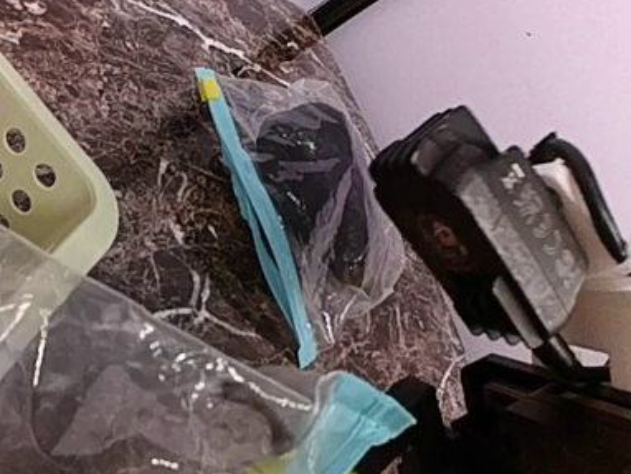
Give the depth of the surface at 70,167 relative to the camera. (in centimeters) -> Close to 15.8 cm.
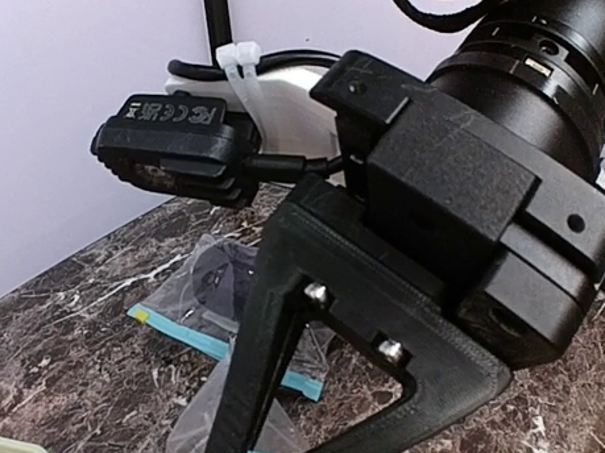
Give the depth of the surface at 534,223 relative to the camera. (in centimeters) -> Close to 6.8 cm.
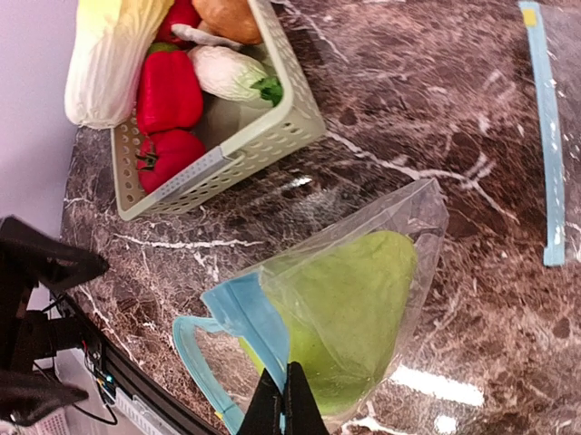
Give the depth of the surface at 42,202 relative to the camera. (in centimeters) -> Close to 55.7 cm.
